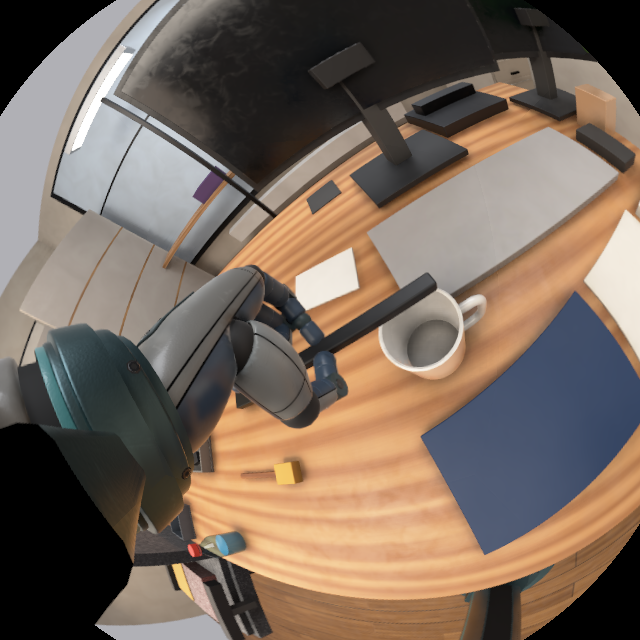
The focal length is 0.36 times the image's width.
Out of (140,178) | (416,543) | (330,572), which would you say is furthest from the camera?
(140,178)

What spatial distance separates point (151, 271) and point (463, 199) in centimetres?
247.2

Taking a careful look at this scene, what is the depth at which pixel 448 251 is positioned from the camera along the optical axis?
29.2 cm

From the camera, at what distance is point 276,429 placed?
0.399 m

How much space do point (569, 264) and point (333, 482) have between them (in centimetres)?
47.9

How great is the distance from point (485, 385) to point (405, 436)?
0.123 meters

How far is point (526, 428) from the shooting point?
0.158 metres

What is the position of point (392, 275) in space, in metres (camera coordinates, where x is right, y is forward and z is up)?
(0.120, 0.362, 0.074)

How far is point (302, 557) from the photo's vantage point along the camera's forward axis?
0.253m

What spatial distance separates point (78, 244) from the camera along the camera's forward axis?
114.0 cm

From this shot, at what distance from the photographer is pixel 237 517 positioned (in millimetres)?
372

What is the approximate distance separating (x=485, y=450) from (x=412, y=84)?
1.943 feet

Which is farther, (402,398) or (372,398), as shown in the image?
(372,398)

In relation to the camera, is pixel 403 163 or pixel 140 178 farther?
pixel 140 178

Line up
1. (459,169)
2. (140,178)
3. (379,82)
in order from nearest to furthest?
(379,82)
(459,169)
(140,178)

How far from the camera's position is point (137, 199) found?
1.664 m

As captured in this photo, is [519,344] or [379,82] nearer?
[519,344]

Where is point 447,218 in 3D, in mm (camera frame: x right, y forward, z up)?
(208, 307, 165)

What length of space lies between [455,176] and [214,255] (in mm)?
2919

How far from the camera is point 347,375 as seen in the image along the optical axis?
0.351m

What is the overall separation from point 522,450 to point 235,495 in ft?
1.829

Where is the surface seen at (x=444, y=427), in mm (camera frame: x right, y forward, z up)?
(147, 221, -127)

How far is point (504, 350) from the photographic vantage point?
0.219m
